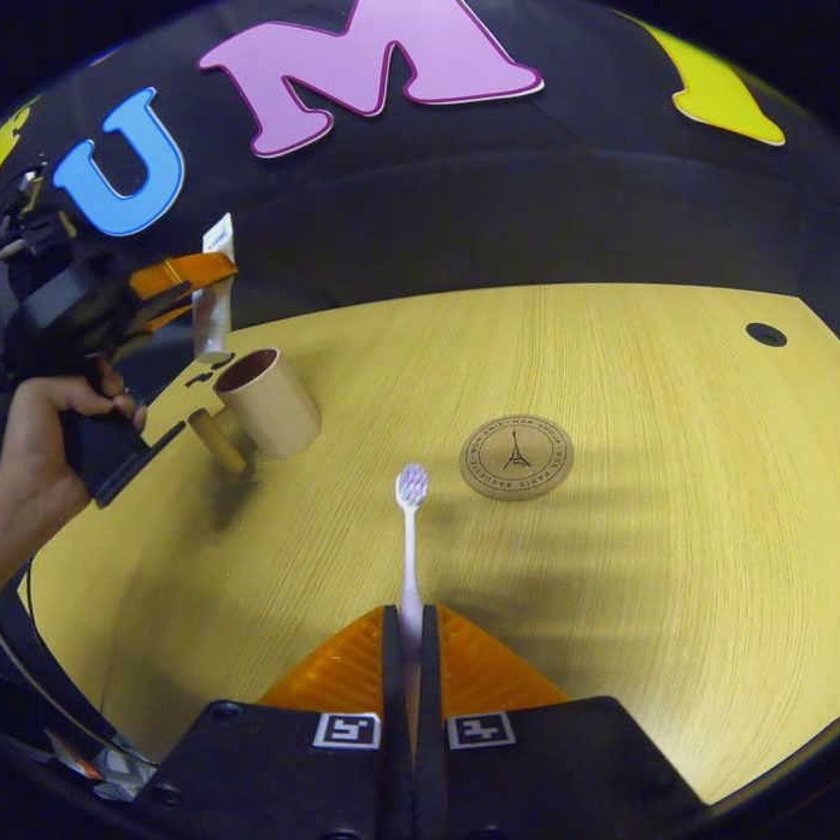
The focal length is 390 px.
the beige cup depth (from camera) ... 33.2 cm
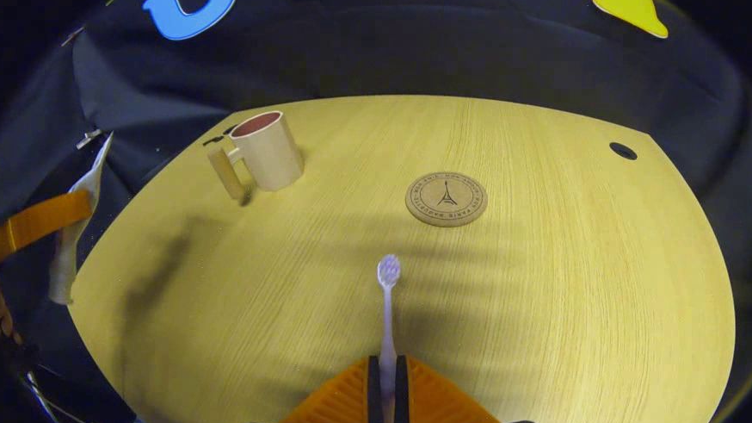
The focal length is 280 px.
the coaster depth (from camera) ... 29.9 cm
